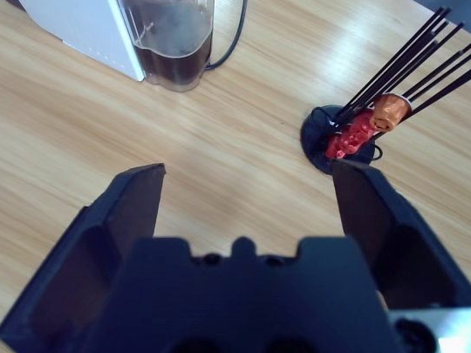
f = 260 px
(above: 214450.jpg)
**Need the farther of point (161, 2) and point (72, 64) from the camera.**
point (72, 64)

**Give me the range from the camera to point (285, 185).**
0.355 metres

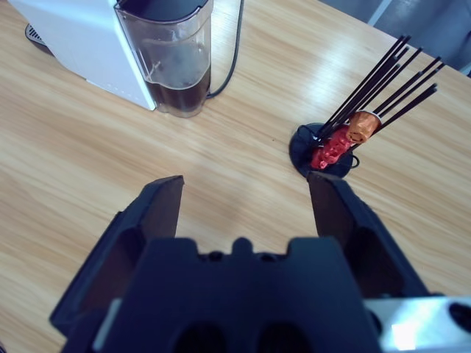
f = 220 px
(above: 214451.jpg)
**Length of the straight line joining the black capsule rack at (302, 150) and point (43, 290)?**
0.424 metres

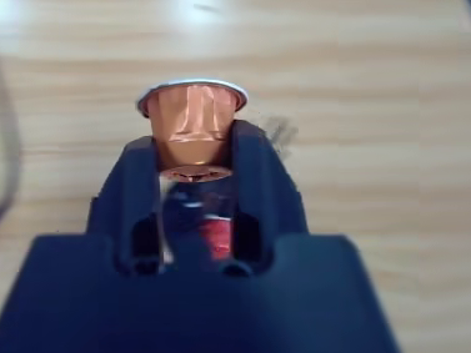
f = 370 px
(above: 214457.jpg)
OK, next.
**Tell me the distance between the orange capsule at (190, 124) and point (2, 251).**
0.335 metres

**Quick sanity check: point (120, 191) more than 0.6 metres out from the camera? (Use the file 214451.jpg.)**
nope

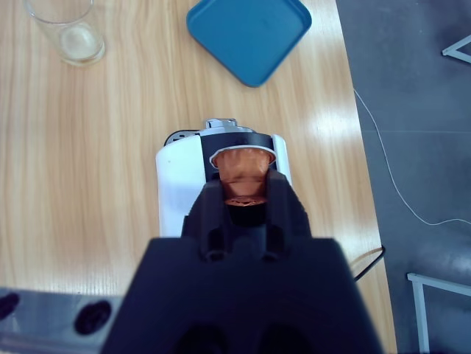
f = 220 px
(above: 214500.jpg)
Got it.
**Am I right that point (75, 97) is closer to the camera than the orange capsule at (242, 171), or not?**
nope

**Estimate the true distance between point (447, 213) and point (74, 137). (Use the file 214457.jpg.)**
0.430 metres

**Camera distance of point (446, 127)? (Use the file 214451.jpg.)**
0.436 metres

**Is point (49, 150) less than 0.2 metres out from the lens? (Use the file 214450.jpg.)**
nope

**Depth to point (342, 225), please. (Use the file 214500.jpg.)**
0.433 metres

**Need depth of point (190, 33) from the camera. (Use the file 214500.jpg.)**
0.370 metres

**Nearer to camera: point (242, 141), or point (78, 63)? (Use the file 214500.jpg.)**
point (242, 141)

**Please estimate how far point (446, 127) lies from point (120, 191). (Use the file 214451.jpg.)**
0.621 metres

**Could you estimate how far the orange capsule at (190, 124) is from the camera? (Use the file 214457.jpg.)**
0.108 metres

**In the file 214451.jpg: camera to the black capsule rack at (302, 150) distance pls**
0.371 metres

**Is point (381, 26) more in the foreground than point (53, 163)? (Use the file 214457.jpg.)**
nope

